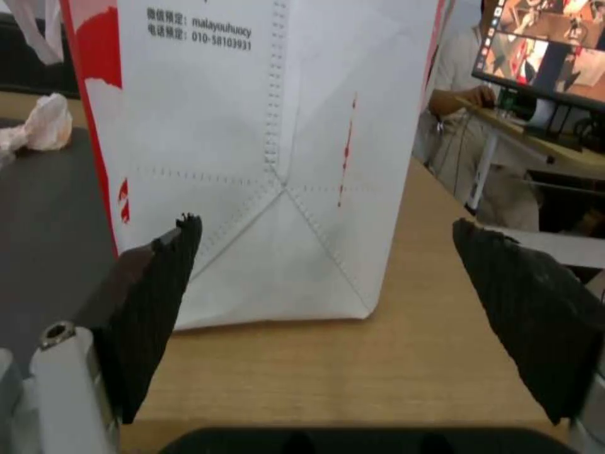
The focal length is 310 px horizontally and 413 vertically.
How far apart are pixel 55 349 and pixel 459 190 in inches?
71.75

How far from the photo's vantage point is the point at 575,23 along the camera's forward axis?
3.197 ft

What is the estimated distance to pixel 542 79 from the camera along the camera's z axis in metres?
1.04

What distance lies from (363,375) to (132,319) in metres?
0.20

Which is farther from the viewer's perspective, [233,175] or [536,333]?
[233,175]

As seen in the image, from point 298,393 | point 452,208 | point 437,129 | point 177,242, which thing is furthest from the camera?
point 437,129

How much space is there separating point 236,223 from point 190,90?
6.9cm

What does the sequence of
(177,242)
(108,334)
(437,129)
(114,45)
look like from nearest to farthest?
(108,334)
(177,242)
(114,45)
(437,129)

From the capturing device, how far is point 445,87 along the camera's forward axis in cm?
188.9

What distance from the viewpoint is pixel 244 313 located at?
23.3 centimetres

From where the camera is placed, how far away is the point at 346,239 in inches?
9.17

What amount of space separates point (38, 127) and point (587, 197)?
2.04 metres

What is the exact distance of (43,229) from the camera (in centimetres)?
29.7

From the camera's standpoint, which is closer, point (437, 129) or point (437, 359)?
point (437, 359)

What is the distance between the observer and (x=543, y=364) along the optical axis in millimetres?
83

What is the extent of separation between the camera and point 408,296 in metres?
0.32

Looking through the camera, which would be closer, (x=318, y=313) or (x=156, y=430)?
(x=156, y=430)

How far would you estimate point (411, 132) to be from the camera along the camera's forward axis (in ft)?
0.73

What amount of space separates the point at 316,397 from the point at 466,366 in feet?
0.47

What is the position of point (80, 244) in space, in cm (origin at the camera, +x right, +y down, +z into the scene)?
(-21.4, 1.2, 29.1)

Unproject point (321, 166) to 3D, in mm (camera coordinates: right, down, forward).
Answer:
(12, -32, 209)

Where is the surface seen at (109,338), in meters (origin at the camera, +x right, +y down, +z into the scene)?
(-0.046, 0.019, 0.072)

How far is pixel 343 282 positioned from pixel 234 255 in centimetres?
8.8
